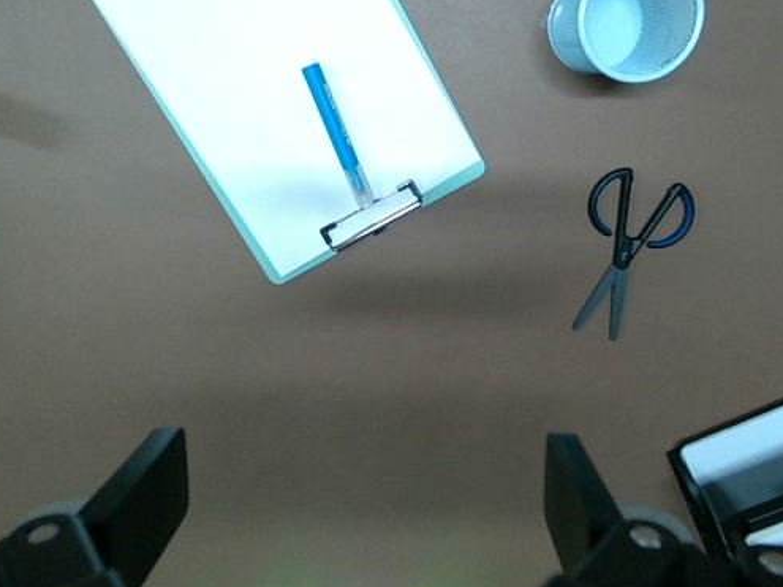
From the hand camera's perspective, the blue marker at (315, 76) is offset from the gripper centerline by 143 mm up.
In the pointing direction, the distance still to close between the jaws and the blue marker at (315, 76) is 366 mm.
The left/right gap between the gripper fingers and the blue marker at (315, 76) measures 66 mm left.
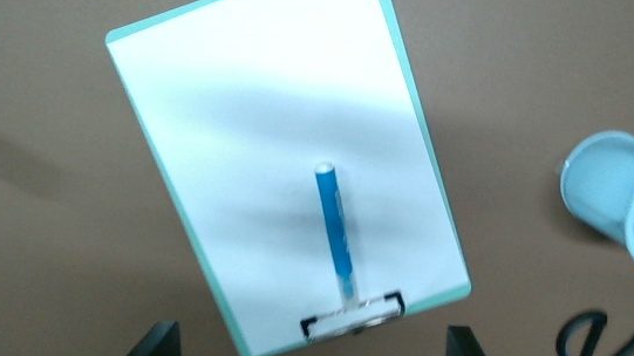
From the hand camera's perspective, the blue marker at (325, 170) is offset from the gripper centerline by 36 mm up.
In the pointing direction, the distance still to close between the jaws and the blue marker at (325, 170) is 216 mm.
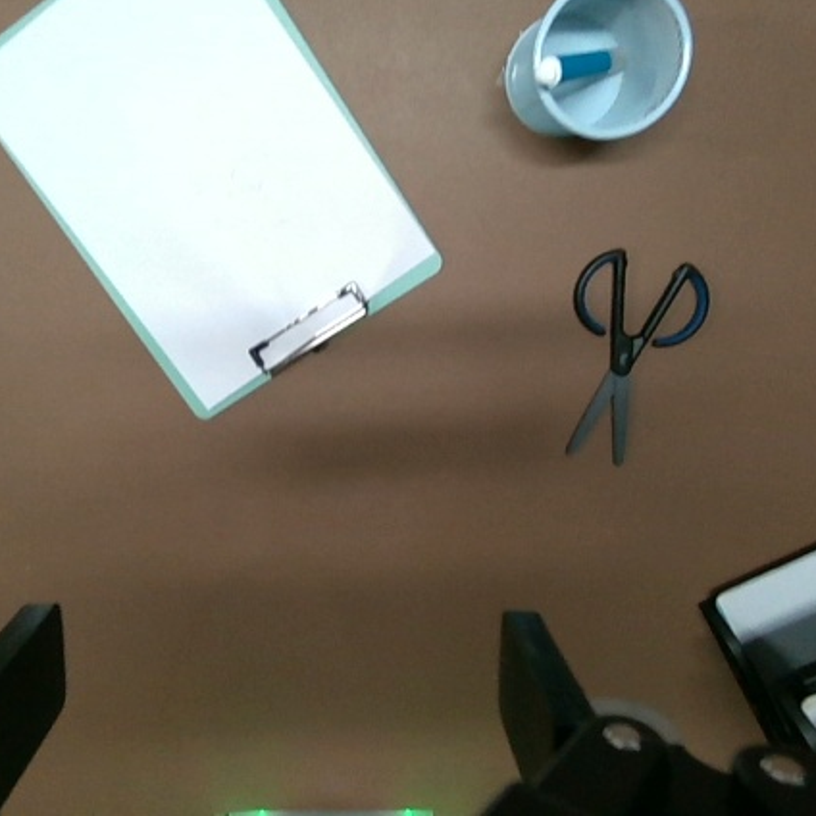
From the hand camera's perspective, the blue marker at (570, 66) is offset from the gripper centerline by 197 mm up.
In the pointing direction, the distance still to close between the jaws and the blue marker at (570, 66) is 293 mm.
